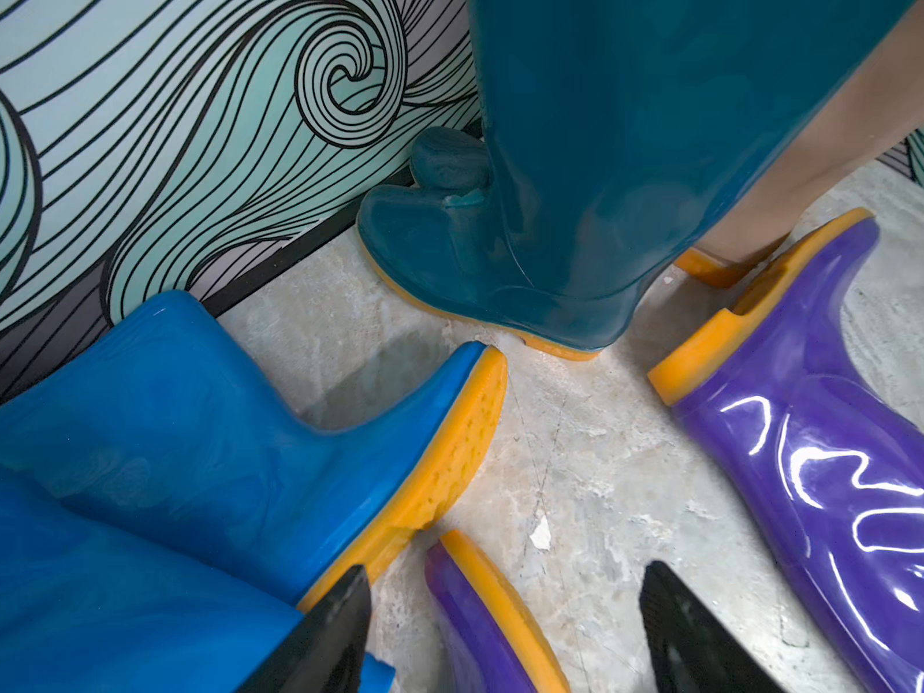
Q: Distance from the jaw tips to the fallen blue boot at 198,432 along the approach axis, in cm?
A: 14.5 centimeters.
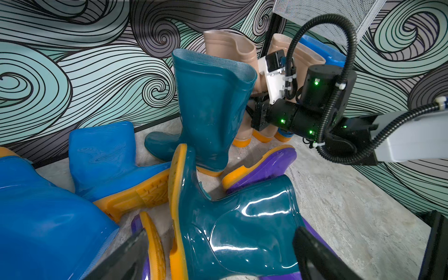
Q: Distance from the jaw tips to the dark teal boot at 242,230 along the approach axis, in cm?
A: 13.5 centimeters.
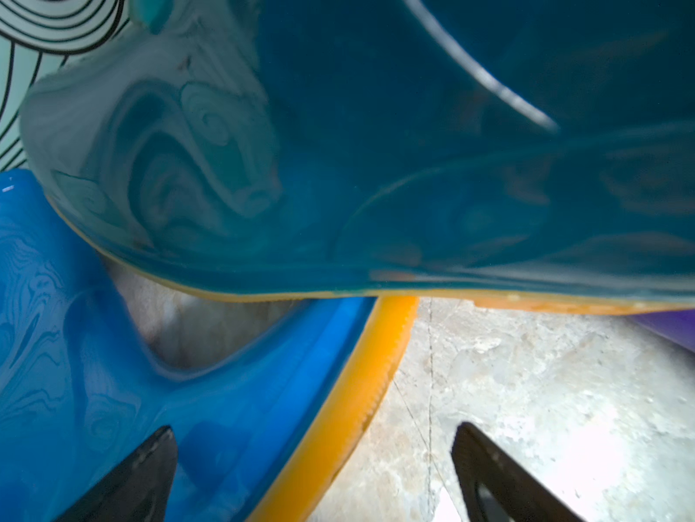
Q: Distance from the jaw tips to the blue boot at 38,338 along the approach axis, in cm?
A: 6.0 centimeters.
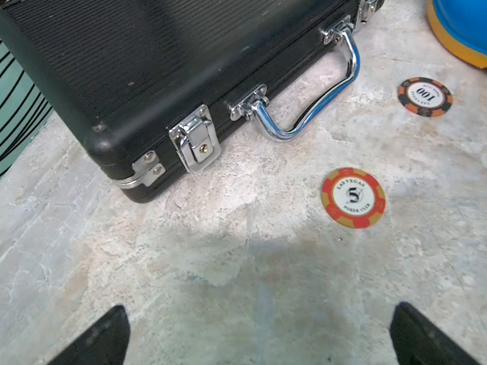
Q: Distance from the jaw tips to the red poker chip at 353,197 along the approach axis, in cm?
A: 8.7 centimeters.
